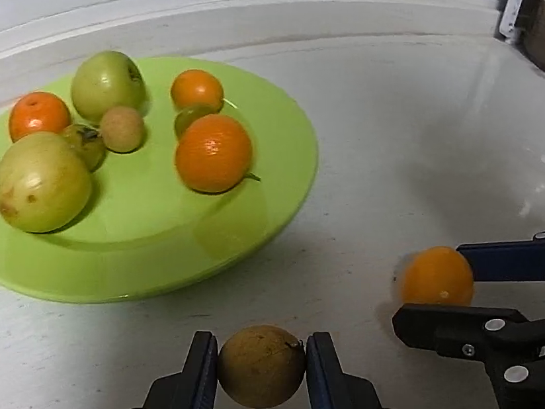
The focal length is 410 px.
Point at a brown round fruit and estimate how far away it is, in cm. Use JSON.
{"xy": [264, 359], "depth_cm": 11.0}
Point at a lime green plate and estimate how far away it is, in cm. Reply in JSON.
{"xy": [146, 237], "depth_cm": 19.0}
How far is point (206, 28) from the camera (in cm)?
33.2
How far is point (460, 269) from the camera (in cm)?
16.0
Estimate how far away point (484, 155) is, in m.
0.27
